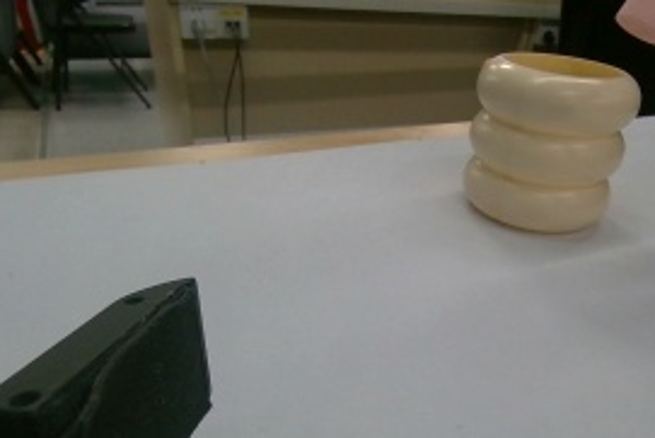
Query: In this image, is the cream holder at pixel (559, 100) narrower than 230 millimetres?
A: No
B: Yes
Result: B
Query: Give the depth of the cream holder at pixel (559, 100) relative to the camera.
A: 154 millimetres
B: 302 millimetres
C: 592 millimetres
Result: B
